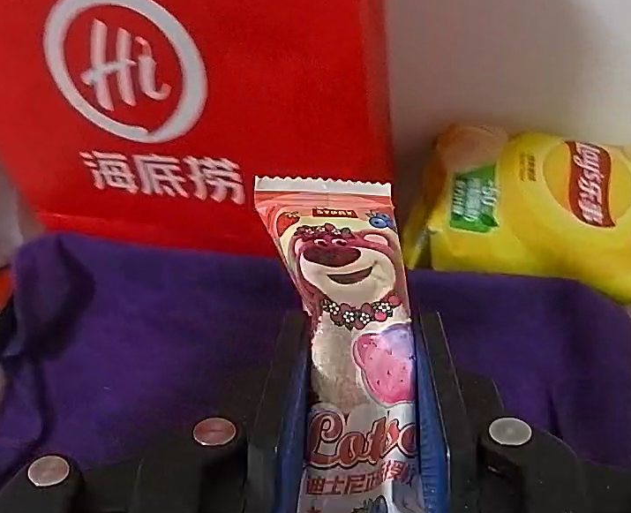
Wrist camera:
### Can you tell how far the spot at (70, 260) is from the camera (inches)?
12.7

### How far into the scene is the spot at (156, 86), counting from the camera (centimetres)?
22.6

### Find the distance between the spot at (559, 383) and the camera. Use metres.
0.244

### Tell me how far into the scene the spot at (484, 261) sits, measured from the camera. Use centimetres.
28.0

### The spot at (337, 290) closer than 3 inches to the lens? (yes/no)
no

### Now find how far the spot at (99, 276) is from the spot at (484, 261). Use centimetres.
23.1

